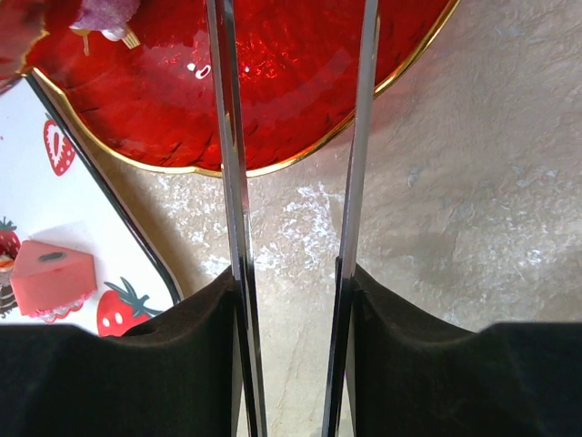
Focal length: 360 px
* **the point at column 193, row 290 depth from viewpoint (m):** 0.240
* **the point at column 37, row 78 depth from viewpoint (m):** 0.216
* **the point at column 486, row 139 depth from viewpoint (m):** 0.152
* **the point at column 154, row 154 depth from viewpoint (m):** 0.179
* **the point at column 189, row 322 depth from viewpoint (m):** 0.080
